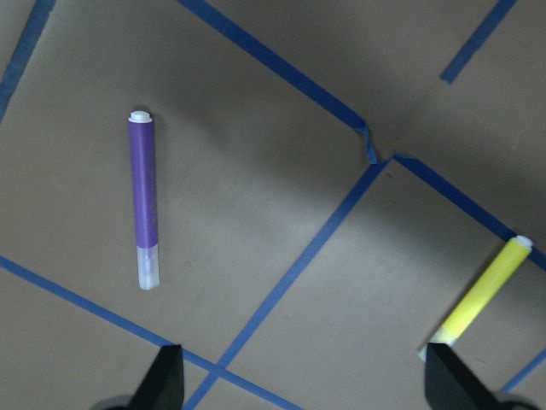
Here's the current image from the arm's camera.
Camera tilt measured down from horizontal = 69 deg
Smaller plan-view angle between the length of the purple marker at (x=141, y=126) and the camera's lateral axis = 86 deg
